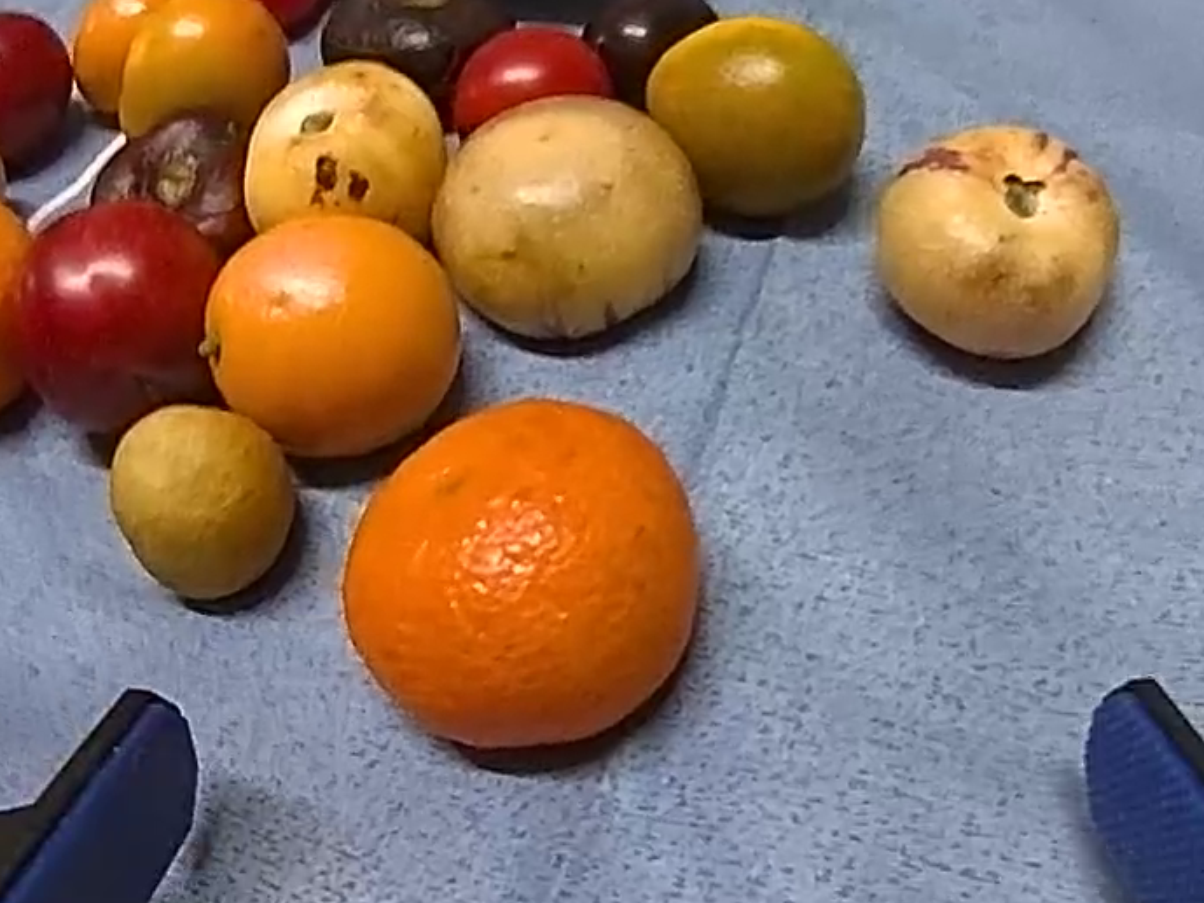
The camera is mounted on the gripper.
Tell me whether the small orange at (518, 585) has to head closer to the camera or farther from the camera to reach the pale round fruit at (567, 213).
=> Farther.
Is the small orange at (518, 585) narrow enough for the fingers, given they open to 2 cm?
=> No.
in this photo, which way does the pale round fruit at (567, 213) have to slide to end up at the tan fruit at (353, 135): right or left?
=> Left.
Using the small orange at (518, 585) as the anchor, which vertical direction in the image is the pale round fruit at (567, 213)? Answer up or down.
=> Up.
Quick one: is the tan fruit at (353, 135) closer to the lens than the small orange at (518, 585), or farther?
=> Farther.
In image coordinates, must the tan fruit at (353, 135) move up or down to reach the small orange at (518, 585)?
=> Down.
